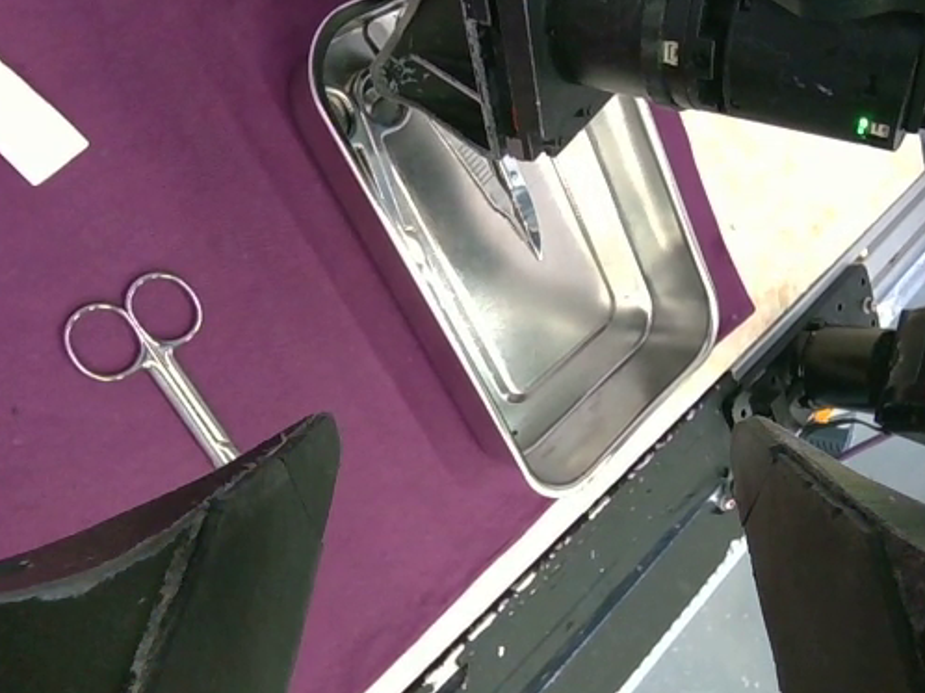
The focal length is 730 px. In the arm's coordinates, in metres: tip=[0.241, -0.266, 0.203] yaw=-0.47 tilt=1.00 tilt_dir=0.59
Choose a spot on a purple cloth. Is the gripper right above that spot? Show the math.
Purple cloth: pixel (160, 17)
Going straight down, the gripper lands at: (264, 373)
Gap right in the image ≈ -0.037 m
Gap up in the image ≈ 0.135 m
Image right, in the arm's axes = (cos(yaw), sin(yaw)) = (cos(-0.47), sin(-0.47)) = (0.892, -0.453)
Image up, in the arm's axes = (-sin(yaw), cos(yaw)) = (0.453, 0.892)
Move = gap right × image right + gap up × image up = -0.037 × (0.892, -0.453) + 0.135 × (0.453, 0.892) = (0.028, 0.137) m
Goal = tip + move = (0.241, -0.266) + (0.028, 0.137) = (0.269, -0.129) m
Distance to move = √(0.028² + 0.137²) = 0.140 m
Lined up (within 0.02 m)? 0.140 ≥ 0.02, so no
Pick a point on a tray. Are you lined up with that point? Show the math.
Tray: pixel (548, 281)
Going straight down, the gripper lands at: (264, 373)
Gap right in the image ≈ 0.154 m
Gap up in the image ≈ 0.041 m
Image right, in the arm's axes = (cos(yaw), sin(yaw)) = (cos(-0.47), sin(-0.47)) = (0.892, -0.453)
Image up, in the arm's axes = (-sin(yaw), cos(yaw)) = (0.453, 0.892)
Move = gap right × image right + gap up × image up = 0.154 × (0.892, -0.453) + 0.041 × (0.453, 0.892) = (0.156, -0.033) m
Goal = tip + move = (0.241, -0.266) + (0.156, -0.033) = (0.397, -0.299) m
Distance to move = √(0.156² + (-0.033)²) = 0.159 m
Lined up (within 0.02 m)? 0.159 ≥ 0.02, so no
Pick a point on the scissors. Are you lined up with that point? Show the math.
Scissors: pixel (156, 352)
Going straight down, the gripper lands at: (264, 373)
Gap right in the image ≈ -0.040 m
Gap up in the image ≈ 0.011 m
Image right, in the arm's axes = (cos(yaw), sin(yaw)) = (cos(-0.47), sin(-0.47)) = (0.892, -0.453)
Image up, in the arm's axes = (-sin(yaw), cos(yaw)) = (0.453, 0.892)
Move = gap right × image right + gap up × image up = -0.040 × (0.892, -0.453) + 0.011 × (0.453, 0.892) = (-0.031, 0.028) m
Goal = tip + move = (0.241, -0.266) + (-0.031, 0.028) = (0.210, -0.238) m
Distance to move = √((-0.031)² + 0.028²) = 0.042 m
Lined up (within 0.02 m)? 0.042 ≥ 0.02, so no
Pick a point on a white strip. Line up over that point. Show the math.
White strip: pixel (15, 119)
Going straight down, the gripper lands at: (264, 373)
Gap right in the image ≈ -0.082 m
Gap up in the image ≈ 0.092 m
Image right, in the arm's axes = (cos(yaw), sin(yaw)) = (cos(-0.47), sin(-0.47)) = (0.892, -0.453)
Image up, in the arm's axes = (-sin(yaw), cos(yaw)) = (0.453, 0.892)
Move = gap right × image right + gap up × image up = -0.082 × (0.892, -0.453) + 0.092 × (0.453, 0.892) = (-0.031, 0.119) m
Goal = tip + move = (0.241, -0.266) + (-0.031, 0.119) = (0.210, -0.147) m
Distance to move = √((-0.031)² + 0.119²) = 0.123 m
Already lined up (within 0.02 m)? 0.123 ≥ 0.02, so no
